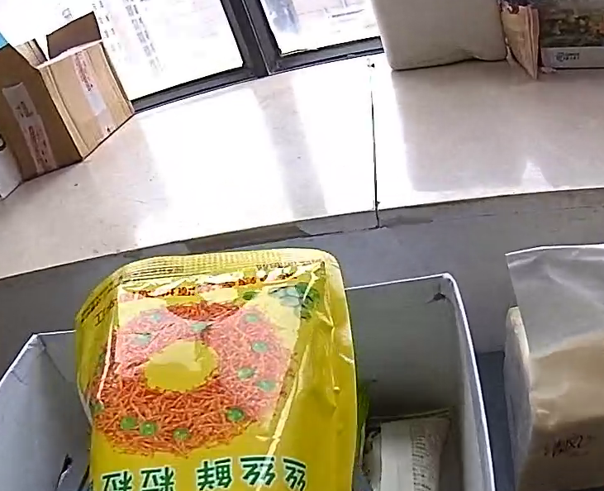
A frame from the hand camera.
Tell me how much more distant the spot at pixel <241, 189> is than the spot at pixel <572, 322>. 17.3 cm.
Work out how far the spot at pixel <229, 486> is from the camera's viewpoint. 8.4 cm.
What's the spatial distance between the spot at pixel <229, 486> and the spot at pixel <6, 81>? 74.5 cm.
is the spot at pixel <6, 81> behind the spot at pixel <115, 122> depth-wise No.
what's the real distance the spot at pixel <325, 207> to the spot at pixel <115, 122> 59.0 cm.
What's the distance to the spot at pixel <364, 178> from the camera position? 38.5 cm.
